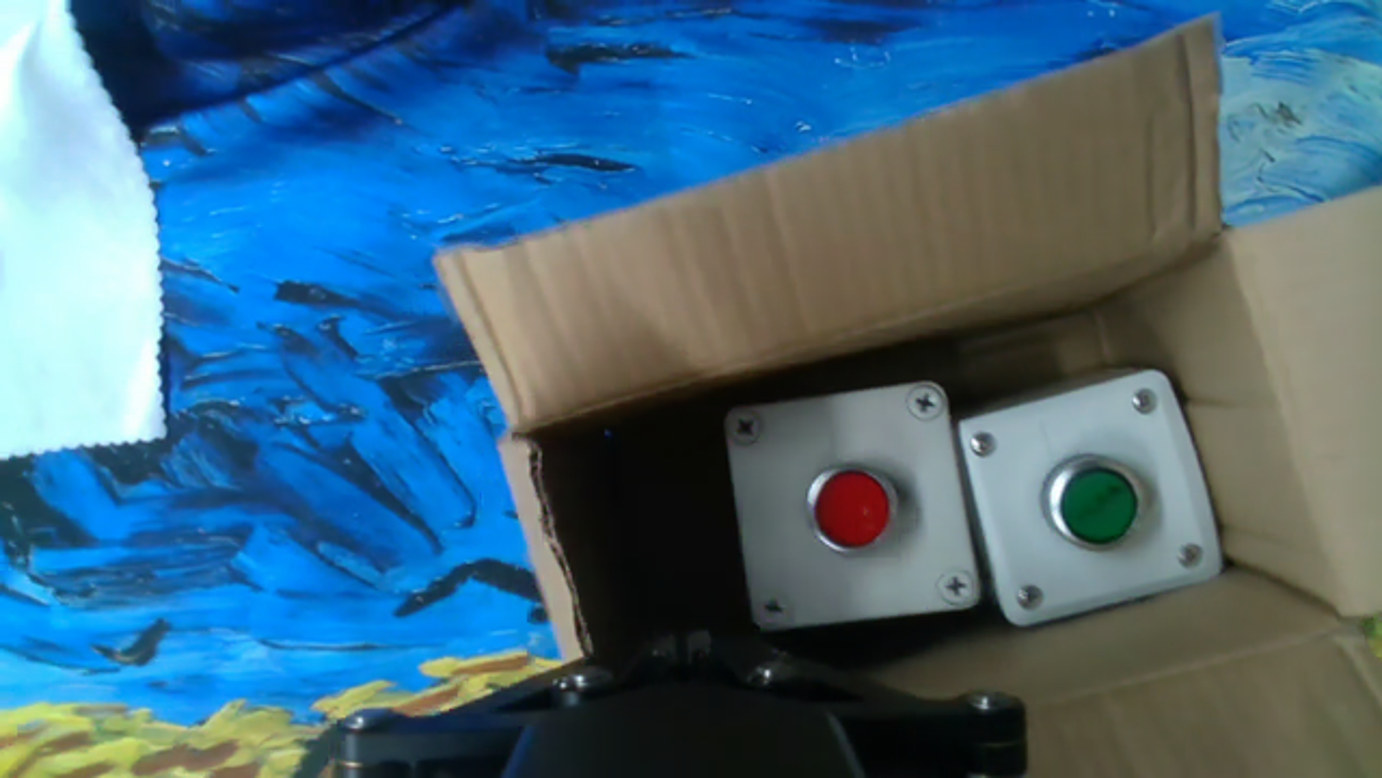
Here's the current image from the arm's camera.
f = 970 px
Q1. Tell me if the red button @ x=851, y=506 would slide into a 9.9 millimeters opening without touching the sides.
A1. Nope.

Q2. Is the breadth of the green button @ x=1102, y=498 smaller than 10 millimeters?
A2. Nope.

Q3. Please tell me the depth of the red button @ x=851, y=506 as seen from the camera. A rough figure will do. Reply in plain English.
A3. It's roughly 309 millimeters from the lens.

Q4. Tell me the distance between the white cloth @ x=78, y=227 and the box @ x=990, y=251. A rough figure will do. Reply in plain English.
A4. Around 411 millimeters, point to point.

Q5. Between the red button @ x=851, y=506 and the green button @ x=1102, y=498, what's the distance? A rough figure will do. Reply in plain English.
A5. 80 millimeters or so.

